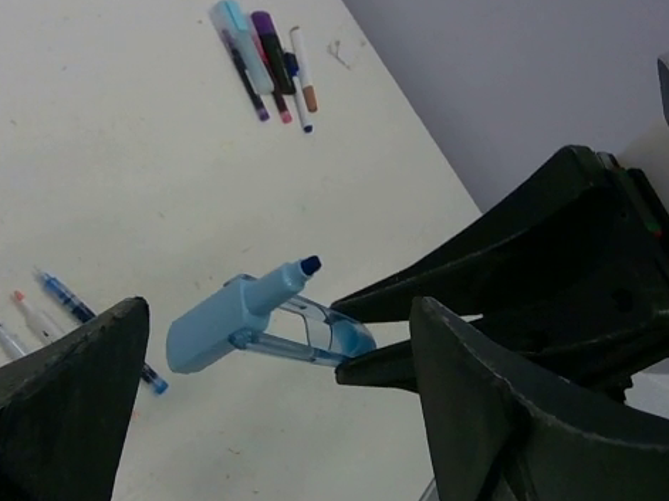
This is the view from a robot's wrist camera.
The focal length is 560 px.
What is the remaining forward travel for the fingers to reach the pen @ column 50, row 283 in m? around 0.134 meters
Should you shift left or right to be lined up with the pen @ column 50, row 283? left
